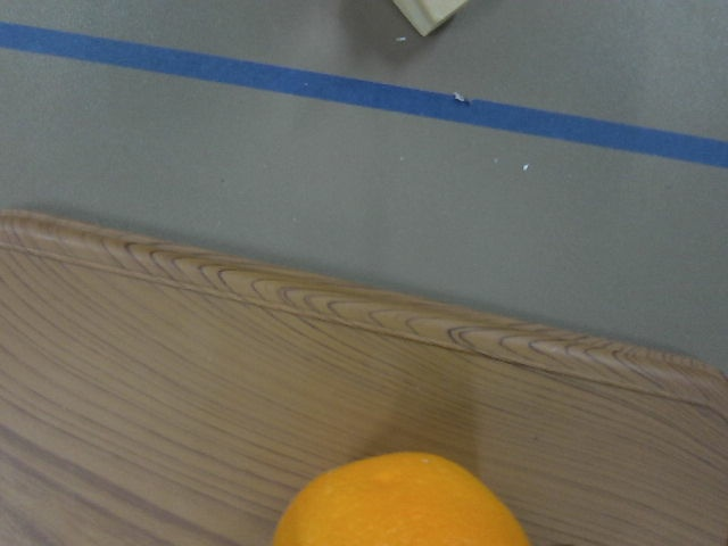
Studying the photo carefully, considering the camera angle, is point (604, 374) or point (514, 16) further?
point (514, 16)

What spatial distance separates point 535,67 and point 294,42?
93 mm

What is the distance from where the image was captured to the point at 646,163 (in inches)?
7.82

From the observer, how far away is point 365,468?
0.145 metres

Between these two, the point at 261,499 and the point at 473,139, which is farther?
the point at 473,139

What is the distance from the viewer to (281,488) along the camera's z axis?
17.7 centimetres

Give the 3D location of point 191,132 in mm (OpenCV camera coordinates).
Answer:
(-65, -54, 200)

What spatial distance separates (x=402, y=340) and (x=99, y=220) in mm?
121

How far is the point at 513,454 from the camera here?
178mm

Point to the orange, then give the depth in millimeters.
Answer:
(402, 501), 129 millimeters

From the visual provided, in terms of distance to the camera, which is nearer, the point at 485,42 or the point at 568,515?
the point at 568,515

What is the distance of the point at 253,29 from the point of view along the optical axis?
202 millimetres

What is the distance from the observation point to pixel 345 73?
20.1 cm

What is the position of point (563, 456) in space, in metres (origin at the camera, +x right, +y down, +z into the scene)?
(0.067, 0.061, 0.178)

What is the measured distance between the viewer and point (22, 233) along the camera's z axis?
7.25 inches

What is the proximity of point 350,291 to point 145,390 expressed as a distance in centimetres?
7.8

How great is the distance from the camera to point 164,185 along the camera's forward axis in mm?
198

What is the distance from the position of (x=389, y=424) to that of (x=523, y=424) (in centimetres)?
4.5
